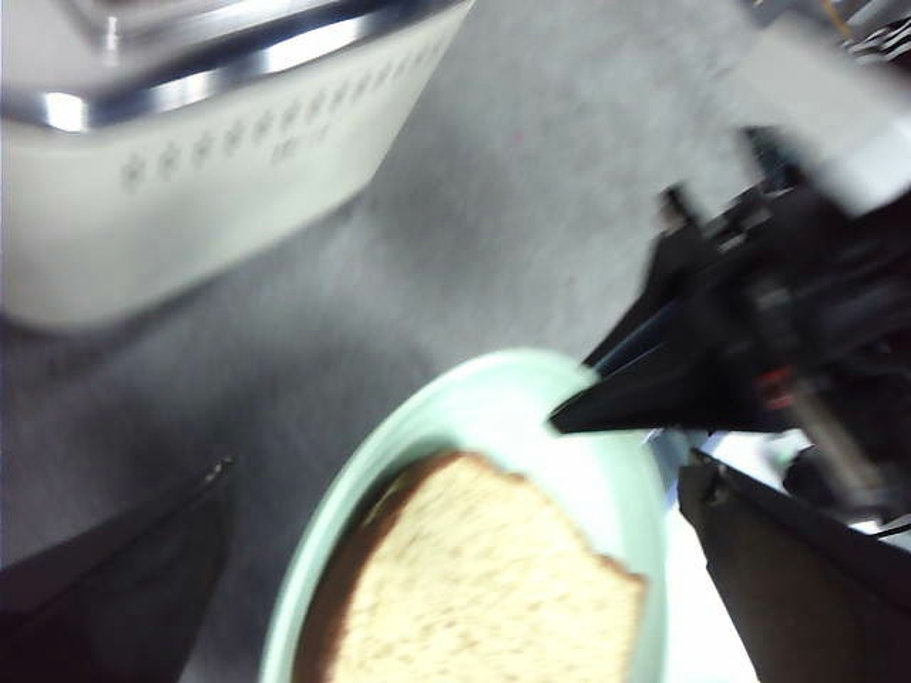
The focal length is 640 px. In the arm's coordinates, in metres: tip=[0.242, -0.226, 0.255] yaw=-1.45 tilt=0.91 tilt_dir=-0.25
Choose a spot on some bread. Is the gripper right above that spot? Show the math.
Bread: pixel (484, 598)
Where the gripper would land: (377, 525)
Gap right in the image ~ 0.035 m
Gap up in the image ~ -0.017 m
Image right, in the arm's axes = (cos(yaw), sin(yaw)) = (cos(-1.45), sin(-1.45)) = (0.121, -0.993)
Image up, in the arm's axes = (-sin(yaw), cos(yaw)) = (0.993, 0.121)
Move = gap right * image right + gap up * image up = 0.035 * (0.121, -0.993) + (-0.017) * (0.993, 0.121) = (-0.013, -0.037) m
Goal = tip + move = (0.242, -0.226) + (-0.013, -0.037) = (0.229, -0.263) m
Length of the move = sqrt((-0.013)**2 + (-0.037)**2) = 0.039 m
Lined up (within 0.02 m)? 0.039 >= 0.02, so no
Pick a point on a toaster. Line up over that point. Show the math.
Toaster: pixel (187, 199)
Where the gripper would land: (377, 525)
Gap right in the image ~ -0.070 m
Gap up in the image ~ 0.139 m
Image right, in the arm's axes = (cos(yaw), sin(yaw)) = (cos(-1.45), sin(-1.45)) = (0.121, -0.993)
Image up, in the arm's axes = (-sin(yaw), cos(yaw)) = (0.993, 0.121)
Move = gap right * image right + gap up * image up = -0.070 * (0.121, -0.993) + 0.139 * (0.993, 0.121) = (0.130, 0.086) m
Goal = tip + move = (0.242, -0.226) + (0.130, 0.086) = (0.372, -0.140) m
Length of the move = sqrt(0.130**2 + 0.086**2) = 0.156 m
Lined up before the move (within 0.02 m)? 0.156 >= 0.02, so no
